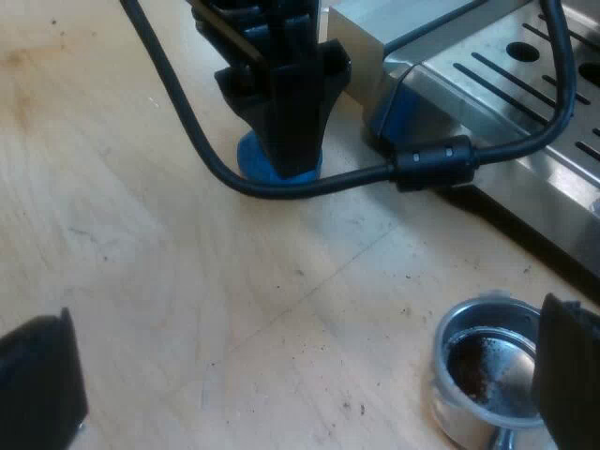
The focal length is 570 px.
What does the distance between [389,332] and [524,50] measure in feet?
0.593

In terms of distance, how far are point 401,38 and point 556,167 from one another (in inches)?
4.91

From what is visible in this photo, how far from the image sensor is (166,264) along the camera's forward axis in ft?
0.989

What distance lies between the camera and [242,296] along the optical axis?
0.953 feet

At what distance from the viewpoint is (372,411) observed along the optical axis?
0.838 ft

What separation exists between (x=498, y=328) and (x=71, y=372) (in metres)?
0.204

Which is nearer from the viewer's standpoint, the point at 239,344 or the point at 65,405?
the point at 65,405

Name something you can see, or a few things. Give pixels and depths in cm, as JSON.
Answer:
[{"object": "round metal holder", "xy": [478, 375], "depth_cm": 24.8}]

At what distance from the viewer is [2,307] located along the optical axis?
0.931 feet

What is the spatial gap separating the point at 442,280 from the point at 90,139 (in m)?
0.229

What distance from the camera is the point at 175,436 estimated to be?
24.7cm

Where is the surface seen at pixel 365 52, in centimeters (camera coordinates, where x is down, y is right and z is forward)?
(-11.2, 3.5, 35.5)

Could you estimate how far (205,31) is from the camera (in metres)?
0.244

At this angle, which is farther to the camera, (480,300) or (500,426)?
(480,300)

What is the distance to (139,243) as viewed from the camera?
0.310 metres

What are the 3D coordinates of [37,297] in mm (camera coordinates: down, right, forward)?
(31, -135, 288)

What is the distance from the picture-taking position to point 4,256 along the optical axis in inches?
11.92
